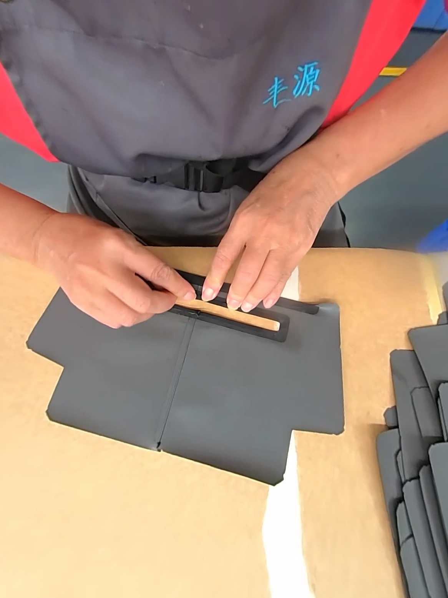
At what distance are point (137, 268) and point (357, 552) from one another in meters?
0.291

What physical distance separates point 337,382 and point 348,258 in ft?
0.440

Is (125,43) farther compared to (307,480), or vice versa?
(307,480)

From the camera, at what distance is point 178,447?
227mm

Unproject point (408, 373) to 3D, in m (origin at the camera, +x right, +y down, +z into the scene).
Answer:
(0.179, 0.073, 0.247)

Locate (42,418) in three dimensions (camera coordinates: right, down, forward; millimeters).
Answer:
(-163, 107, 230)

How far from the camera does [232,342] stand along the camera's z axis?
0.838ft

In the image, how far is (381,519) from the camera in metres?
0.212

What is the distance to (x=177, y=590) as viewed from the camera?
19.8 cm

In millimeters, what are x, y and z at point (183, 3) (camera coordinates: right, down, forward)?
(-18, -132, 114)

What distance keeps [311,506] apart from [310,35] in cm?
33.8

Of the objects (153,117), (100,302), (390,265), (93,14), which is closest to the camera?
(93,14)

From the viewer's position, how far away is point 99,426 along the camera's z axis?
23.1 cm

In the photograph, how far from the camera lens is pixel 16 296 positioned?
0.845 ft

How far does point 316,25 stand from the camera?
0.487 ft

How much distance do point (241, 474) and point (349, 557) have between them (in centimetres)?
10.2

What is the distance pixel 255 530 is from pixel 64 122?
34.4cm

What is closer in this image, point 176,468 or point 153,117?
point 153,117

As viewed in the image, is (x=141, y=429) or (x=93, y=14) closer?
(x=93, y=14)

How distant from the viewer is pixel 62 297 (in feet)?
0.836

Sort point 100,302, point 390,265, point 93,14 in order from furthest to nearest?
point 390,265
point 100,302
point 93,14

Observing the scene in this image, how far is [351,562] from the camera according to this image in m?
0.203

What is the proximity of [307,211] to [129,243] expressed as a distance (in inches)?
5.99
